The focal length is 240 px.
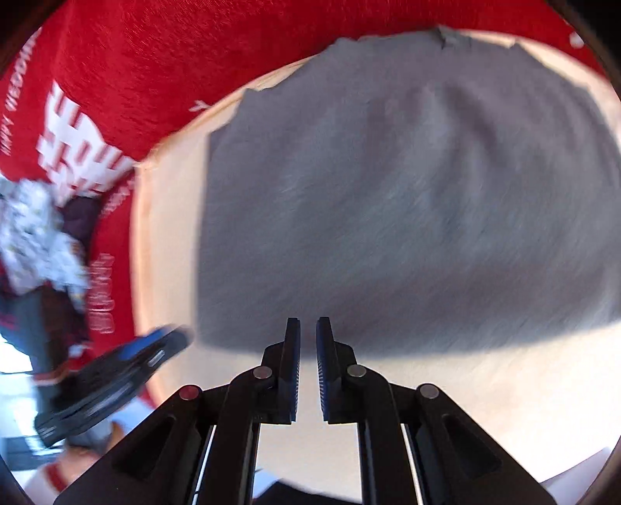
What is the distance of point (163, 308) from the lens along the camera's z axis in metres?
0.29

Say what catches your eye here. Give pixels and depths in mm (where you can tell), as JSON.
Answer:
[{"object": "garment", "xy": [408, 202], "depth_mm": 158}, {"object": "red cloth", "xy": [193, 58]}, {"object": "mat", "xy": [484, 388], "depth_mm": 114}]

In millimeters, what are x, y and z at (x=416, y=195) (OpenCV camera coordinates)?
(80, -50, 155)

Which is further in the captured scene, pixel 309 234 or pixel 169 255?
pixel 169 255

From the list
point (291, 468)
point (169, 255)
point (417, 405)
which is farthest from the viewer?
point (169, 255)

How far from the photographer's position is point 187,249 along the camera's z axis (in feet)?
0.87

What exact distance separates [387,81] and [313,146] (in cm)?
10.3

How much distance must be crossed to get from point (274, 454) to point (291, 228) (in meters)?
0.23

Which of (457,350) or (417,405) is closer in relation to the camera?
(417,405)

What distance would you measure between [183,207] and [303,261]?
19.4cm

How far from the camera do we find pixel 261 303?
195 millimetres

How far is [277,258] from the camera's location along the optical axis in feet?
0.64

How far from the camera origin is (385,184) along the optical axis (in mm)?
167

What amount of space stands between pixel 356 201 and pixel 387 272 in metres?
0.06

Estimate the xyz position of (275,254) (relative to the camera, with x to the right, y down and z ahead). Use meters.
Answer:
(-0.026, -0.009, 0.197)

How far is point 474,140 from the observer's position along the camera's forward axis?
13.5cm

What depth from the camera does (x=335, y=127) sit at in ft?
0.62

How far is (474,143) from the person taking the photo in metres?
0.14
